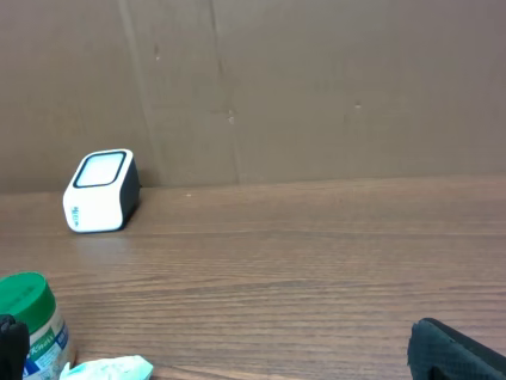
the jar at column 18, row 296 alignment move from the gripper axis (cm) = left by 16.7, down by 13.1
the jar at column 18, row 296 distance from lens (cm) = 30.7
